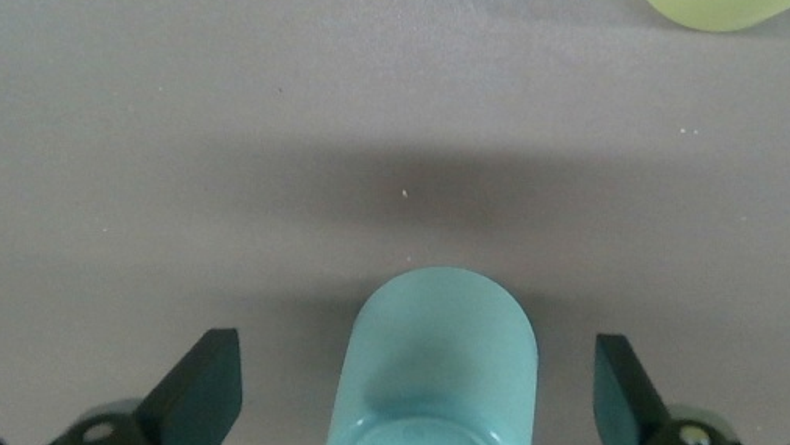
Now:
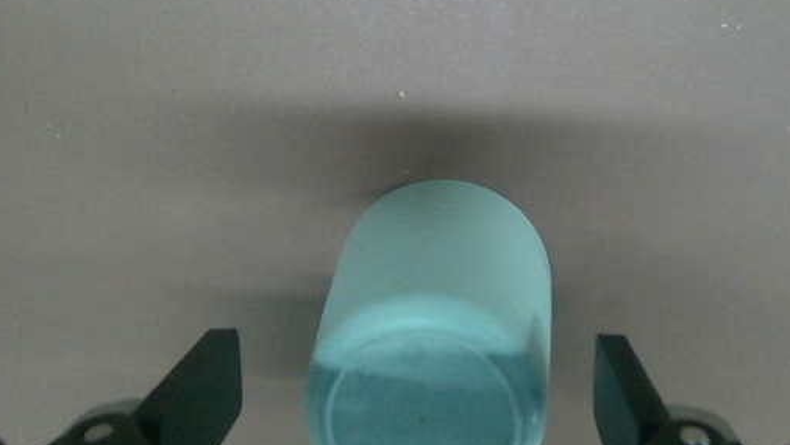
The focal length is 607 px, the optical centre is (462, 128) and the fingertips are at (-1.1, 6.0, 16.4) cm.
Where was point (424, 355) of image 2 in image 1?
[424, 437]
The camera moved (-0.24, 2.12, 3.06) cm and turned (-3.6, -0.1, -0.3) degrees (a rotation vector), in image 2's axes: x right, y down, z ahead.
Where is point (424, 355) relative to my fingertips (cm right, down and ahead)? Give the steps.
Same point in image 1: (424, 437)
Lens distortion: small, but there's too little parallax to triangulate reliably
Depth ~ 13.1 cm
Right of the camera = (x - centre x) * depth / focal length = (424 - 462) * 13.1 / 607 = -0.8 cm
Down from the camera = (y - centre y) * depth / focal length = (355 - 128) * 13.1 / 607 = 4.9 cm
From the fingertips = (right, down, depth) - fingertips = (-0.8, 4.9, 13.1) - (-1.1, 6.0, 16.4) = (0.3, -1.1, -3.3) cm
Would closing now pinch that exact spot? maybe
